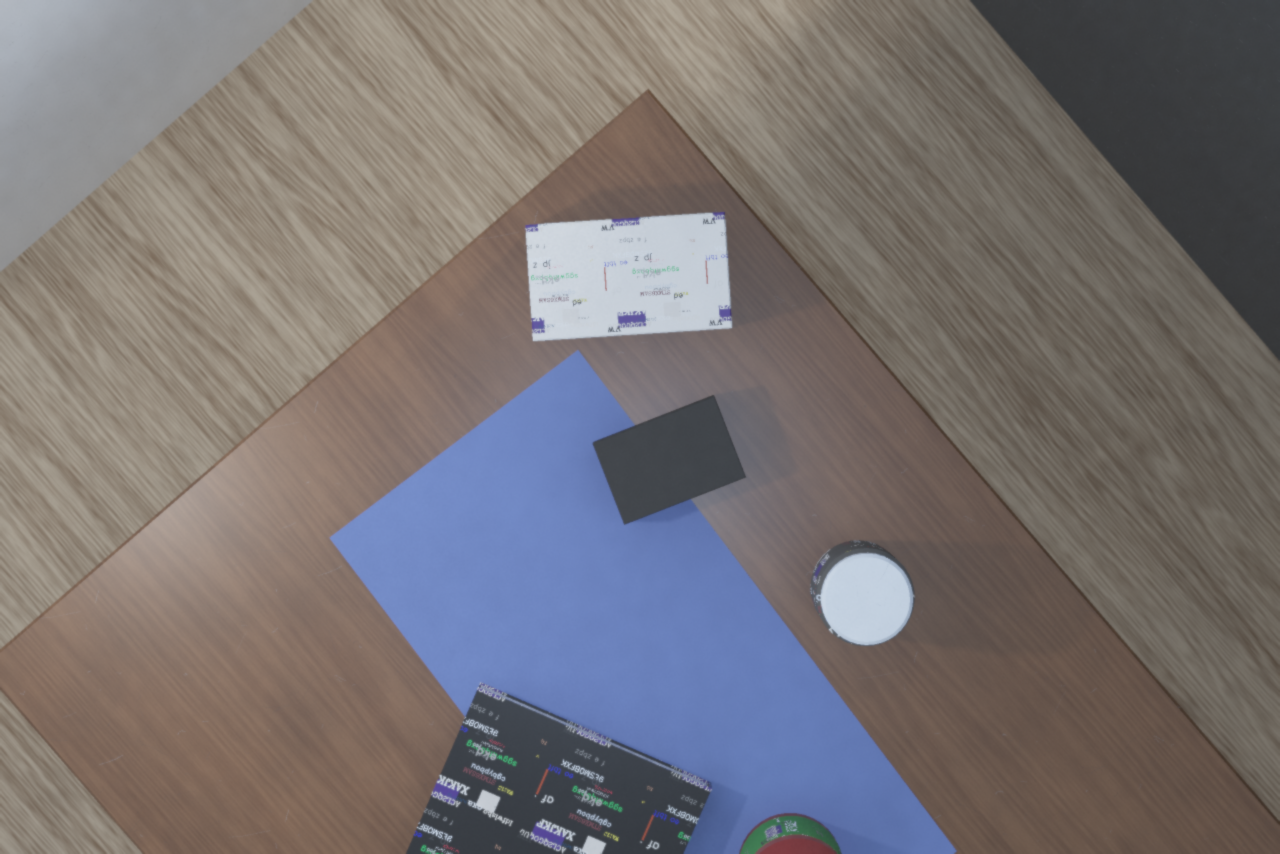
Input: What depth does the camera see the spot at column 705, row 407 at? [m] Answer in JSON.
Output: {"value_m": 2.24}
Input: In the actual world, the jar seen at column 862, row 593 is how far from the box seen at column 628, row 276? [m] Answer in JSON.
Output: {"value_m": 0.24}
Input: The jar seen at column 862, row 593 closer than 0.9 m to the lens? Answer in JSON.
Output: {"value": false}
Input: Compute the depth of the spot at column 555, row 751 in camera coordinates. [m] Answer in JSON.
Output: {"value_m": 2.25}
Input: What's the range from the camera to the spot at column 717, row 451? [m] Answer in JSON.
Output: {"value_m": 2.24}
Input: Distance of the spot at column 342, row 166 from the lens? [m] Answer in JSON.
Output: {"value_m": 3.09}
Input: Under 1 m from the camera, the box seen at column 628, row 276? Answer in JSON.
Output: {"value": false}
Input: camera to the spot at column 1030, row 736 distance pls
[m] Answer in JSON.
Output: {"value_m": 2.28}
